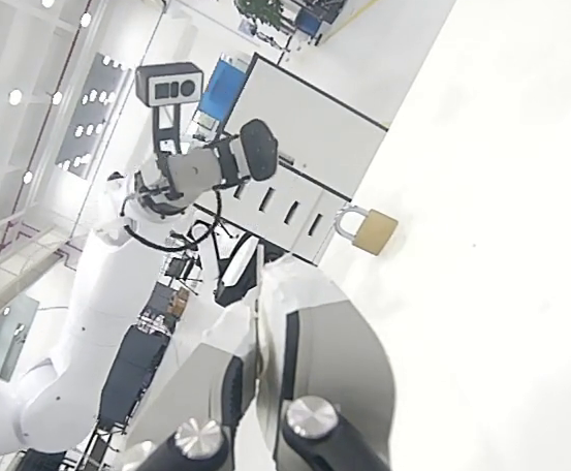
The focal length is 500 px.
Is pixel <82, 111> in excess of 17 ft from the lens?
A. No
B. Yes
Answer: B
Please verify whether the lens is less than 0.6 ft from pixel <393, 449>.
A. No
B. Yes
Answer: A
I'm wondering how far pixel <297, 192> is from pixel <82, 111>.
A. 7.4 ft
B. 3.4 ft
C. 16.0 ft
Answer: C
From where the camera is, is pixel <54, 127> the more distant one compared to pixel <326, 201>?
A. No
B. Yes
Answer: B
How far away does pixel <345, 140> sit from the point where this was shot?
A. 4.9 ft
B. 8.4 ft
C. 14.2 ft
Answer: B
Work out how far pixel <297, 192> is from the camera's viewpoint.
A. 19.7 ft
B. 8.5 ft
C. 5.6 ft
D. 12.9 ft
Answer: B
